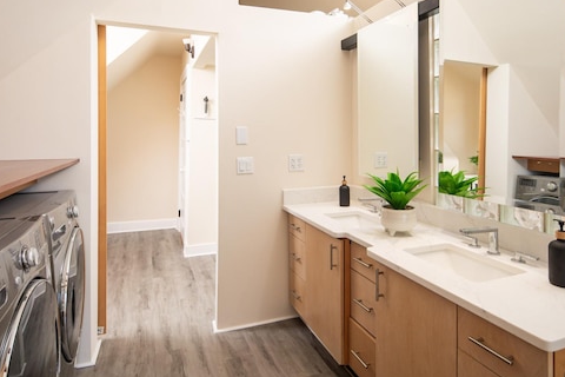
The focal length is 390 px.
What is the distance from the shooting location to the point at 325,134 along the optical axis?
277 cm

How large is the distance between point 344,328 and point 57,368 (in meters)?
1.26

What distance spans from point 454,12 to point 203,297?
2.62 metres

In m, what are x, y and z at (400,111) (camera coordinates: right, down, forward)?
(0.69, -0.45, 2.27)

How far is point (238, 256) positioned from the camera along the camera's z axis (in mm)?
2608

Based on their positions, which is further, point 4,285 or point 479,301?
point 479,301

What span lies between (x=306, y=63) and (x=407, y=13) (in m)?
0.76

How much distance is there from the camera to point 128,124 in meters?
5.58

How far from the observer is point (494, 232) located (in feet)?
5.15

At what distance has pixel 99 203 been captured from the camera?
247 cm

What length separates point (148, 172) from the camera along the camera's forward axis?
5720 mm

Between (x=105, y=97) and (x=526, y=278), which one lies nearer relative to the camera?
(x=526, y=278)

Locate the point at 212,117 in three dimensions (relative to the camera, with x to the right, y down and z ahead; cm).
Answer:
(-77, -79, 435)

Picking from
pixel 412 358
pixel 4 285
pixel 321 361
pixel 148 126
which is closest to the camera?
pixel 4 285

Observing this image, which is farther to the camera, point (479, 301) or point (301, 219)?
point (301, 219)

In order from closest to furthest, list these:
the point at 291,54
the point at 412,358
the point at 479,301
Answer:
the point at 479,301, the point at 412,358, the point at 291,54

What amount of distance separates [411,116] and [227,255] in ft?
4.67

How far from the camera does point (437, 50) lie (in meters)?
2.01

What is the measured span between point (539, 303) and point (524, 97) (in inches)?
32.9

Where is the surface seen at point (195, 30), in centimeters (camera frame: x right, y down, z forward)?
(-52, -95, 237)

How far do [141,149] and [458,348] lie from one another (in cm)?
527

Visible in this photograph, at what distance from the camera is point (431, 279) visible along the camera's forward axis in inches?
50.0

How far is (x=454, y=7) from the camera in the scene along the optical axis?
72.9 inches
